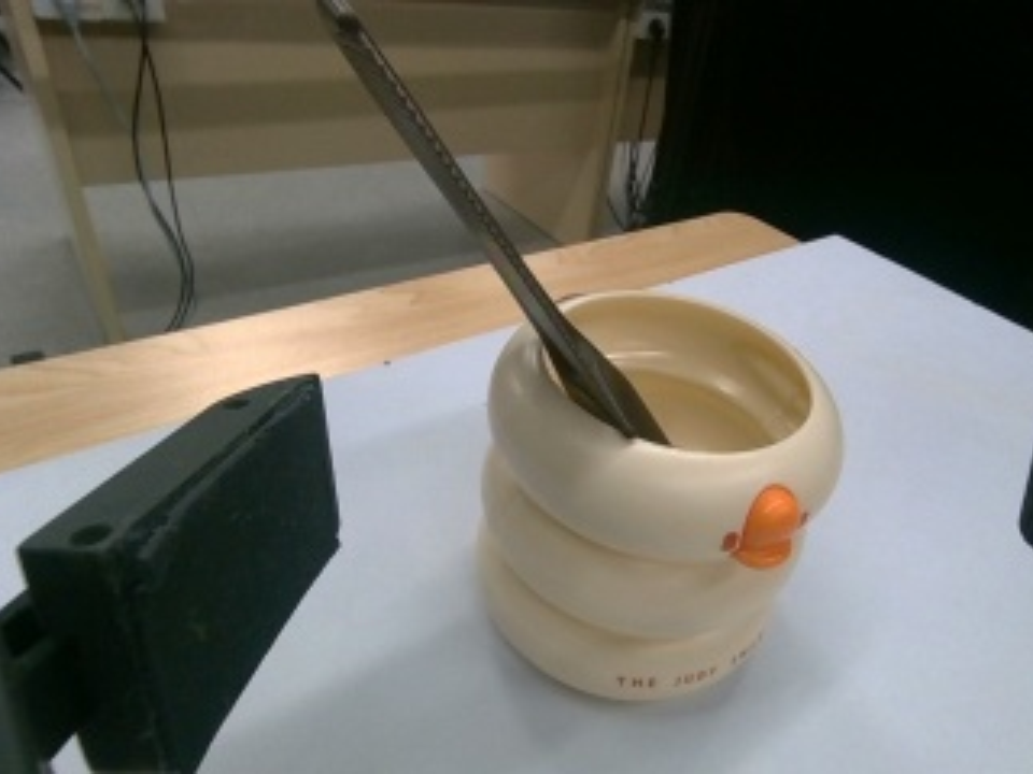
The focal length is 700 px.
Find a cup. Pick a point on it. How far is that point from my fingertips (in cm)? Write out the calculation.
Where the fingertips would meet: at (662, 433), depth ≈ 11.4 cm
Cup: at (640, 530), depth ≈ 16.9 cm
Ahead = object depth - fingertip depth = 16.9 - 11.4 = 5.5 cm
Right of the fingertips ≈ -0.1 cm
Down from the fingertips ≈ 2.7 cm
Distance = √(ahead² + right² + down²) = √(5.5² + (-0.1)² + 2.7²) = 6.1 cm
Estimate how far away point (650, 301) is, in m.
0.228
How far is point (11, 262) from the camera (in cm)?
159.4
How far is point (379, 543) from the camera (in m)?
0.255
